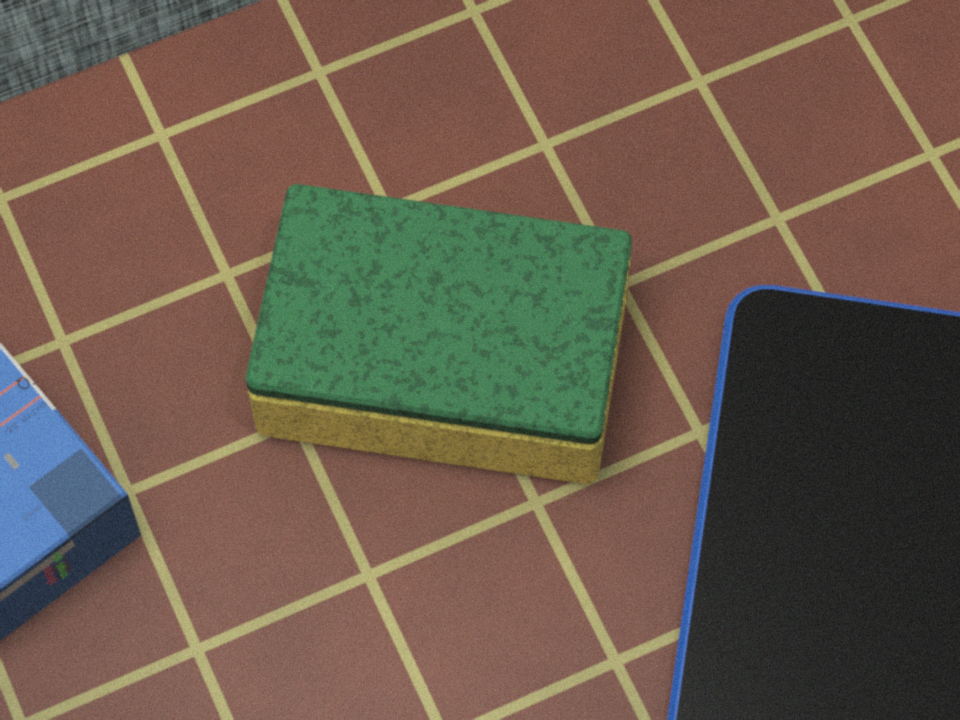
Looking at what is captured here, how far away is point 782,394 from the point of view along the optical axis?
67.6 centimetres

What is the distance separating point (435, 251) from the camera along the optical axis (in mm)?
667

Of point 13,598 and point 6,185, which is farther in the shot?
point 6,185

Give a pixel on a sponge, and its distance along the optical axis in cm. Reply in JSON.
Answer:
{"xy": [440, 333], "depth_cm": 65.7}

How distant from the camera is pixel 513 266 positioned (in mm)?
665

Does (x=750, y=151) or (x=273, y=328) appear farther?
(x=750, y=151)

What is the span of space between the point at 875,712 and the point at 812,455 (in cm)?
6.6

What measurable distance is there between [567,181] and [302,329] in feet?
0.302

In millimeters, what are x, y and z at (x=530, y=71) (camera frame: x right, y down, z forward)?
(13, -76, 724)

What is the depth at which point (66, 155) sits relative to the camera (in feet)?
2.345

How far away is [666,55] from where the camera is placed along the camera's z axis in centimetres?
72.6

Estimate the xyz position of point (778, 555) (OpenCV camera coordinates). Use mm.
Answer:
(71, 47, 658)

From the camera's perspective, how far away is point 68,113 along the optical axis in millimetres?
720

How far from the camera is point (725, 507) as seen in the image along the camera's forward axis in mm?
663

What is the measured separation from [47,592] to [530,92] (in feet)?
0.602

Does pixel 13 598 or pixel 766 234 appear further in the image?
pixel 766 234

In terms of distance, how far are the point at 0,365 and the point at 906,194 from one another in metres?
0.234

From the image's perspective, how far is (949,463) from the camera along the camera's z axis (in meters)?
0.668
